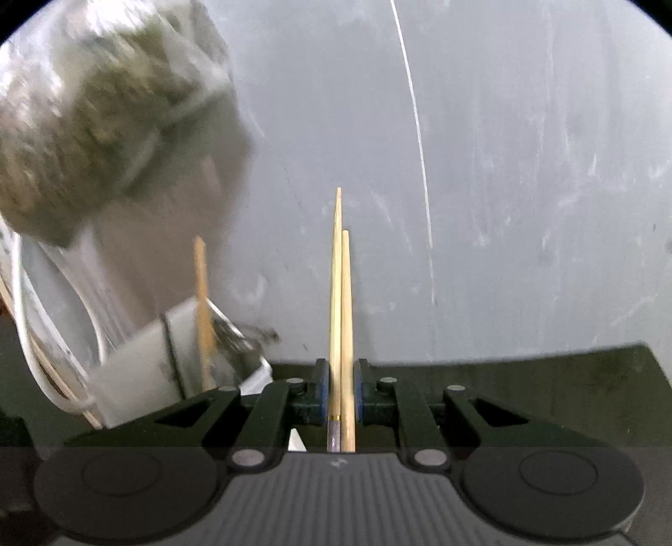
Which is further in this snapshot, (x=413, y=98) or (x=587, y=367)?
(x=587, y=367)

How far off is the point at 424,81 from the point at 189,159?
0.247 m

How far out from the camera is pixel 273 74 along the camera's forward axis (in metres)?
0.230

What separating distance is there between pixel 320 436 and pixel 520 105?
0.362 m

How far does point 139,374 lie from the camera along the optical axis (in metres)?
0.192

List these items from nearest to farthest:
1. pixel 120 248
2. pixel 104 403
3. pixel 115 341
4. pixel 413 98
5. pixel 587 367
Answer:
pixel 104 403 < pixel 413 98 < pixel 587 367 < pixel 120 248 < pixel 115 341

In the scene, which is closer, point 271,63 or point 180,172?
point 271,63

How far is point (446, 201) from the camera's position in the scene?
10.36 inches

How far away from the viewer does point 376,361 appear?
14.80 inches

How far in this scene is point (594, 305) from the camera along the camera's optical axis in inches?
10.93

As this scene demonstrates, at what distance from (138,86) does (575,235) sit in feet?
1.335

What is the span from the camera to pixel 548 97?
0.615ft

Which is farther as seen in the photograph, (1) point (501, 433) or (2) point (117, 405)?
(2) point (117, 405)

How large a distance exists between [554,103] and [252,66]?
27.4 centimetres

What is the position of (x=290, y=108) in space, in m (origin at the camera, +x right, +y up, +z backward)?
(-0.044, 0.160, -0.246)

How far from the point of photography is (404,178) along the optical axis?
261mm

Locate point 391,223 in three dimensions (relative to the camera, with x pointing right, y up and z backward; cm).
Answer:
(4.9, 5.9, -28.6)

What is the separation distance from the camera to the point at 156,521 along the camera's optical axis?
3.2 cm

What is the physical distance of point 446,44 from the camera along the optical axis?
0.620 ft

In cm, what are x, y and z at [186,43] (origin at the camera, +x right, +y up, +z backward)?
(-11.5, 18.3, -16.0)

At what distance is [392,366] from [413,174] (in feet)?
0.737

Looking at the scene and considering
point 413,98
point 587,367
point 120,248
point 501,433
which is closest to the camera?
point 501,433

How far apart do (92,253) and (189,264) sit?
0.234 meters
